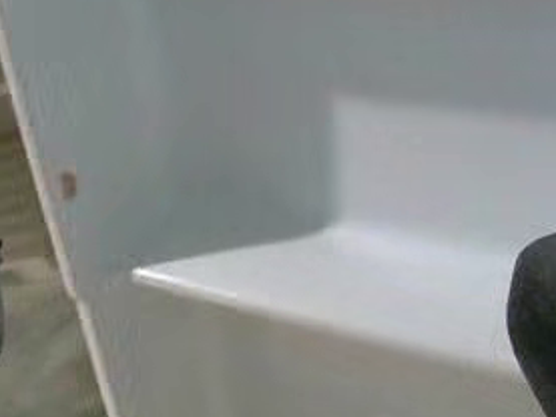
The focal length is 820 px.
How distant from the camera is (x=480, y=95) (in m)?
0.366

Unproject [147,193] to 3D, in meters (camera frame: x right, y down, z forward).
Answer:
(-0.074, -0.008, 0.452)

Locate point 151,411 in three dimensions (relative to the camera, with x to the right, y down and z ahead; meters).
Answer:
(-0.082, 0.131, 0.514)

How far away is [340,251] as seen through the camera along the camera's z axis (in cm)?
43.4

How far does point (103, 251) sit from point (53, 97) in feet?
0.306

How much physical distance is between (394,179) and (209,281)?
0.109m

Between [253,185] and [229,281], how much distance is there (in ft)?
0.193

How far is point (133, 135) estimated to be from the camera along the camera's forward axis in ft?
1.433

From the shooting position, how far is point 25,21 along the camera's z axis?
0.366 meters

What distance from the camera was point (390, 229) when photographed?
0.430m

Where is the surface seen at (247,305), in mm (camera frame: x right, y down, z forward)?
(-16, 50, 411)

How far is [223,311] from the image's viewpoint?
43.4 centimetres

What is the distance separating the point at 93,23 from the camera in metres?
0.393

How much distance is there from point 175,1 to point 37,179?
4.49 inches

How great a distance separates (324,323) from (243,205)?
0.093m

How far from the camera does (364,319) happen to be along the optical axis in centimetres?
39.1

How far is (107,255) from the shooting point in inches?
17.45
